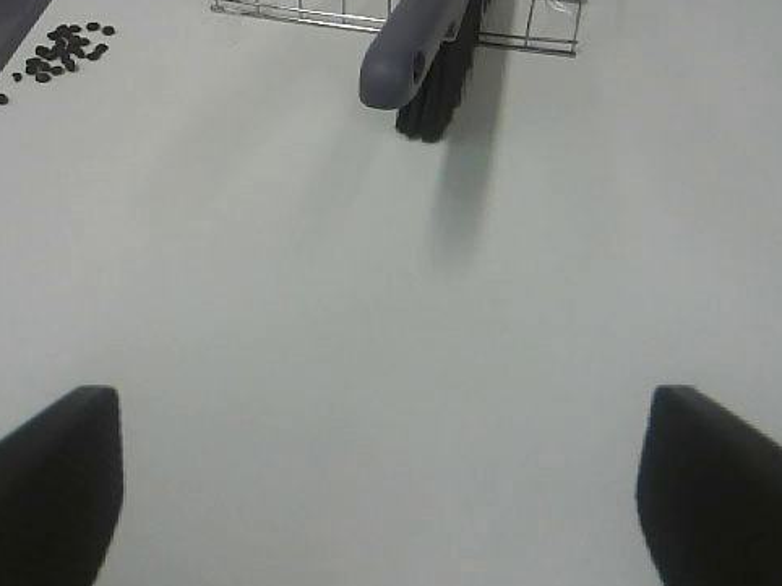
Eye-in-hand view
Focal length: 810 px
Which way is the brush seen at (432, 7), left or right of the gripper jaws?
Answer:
Should be right.
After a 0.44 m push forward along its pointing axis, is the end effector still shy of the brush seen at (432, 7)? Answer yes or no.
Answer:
No.
